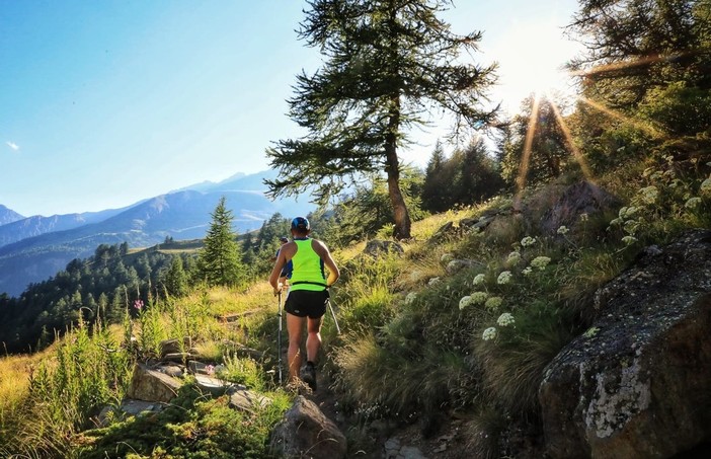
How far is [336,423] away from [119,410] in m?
2.71

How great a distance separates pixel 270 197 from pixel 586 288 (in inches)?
571

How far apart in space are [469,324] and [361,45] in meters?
13.1

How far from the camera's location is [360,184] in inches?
693

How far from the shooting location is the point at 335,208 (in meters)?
18.4

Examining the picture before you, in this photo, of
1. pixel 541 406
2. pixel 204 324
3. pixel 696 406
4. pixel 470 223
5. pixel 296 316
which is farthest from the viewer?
pixel 470 223

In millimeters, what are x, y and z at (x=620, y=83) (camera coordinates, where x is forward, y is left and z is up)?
(16875, -11706, 6446)

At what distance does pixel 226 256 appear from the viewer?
3234 cm

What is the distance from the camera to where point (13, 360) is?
37.8 feet

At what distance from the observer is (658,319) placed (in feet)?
9.24

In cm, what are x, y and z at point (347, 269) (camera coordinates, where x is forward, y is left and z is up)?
(1038, 21, -107)

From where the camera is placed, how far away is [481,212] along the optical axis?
13156mm

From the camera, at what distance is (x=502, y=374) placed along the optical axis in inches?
147

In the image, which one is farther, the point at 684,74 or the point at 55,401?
the point at 684,74

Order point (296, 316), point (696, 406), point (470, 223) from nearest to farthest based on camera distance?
point (696, 406) < point (296, 316) < point (470, 223)

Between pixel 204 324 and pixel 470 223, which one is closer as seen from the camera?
pixel 204 324

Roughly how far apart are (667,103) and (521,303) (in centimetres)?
479

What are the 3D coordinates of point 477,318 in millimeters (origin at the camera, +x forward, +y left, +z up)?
(4938, -1578, -1153)

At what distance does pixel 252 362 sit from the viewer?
6.84 m

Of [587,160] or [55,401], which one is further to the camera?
[587,160]

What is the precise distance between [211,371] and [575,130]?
786 inches

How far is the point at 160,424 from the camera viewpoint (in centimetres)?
387

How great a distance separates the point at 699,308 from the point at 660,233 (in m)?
1.84
